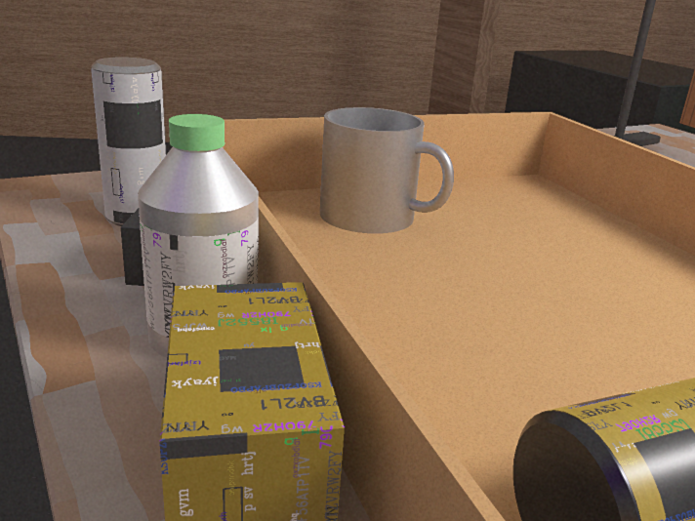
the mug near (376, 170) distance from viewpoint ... 57.5 centimetres.
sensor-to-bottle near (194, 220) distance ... 37.0 centimetres.
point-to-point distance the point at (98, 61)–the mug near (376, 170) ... 23.7 centimetres.
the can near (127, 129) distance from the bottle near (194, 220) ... 21.6 centimetres.
